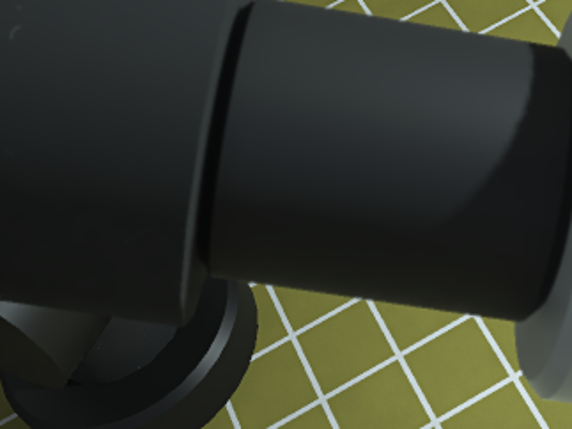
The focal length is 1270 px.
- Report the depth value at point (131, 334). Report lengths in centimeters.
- 60.0 centimeters
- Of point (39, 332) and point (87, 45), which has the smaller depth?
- Point (87, 45)
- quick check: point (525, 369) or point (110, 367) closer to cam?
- Point (525, 369)
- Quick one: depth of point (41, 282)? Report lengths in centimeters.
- 22.5 centimeters
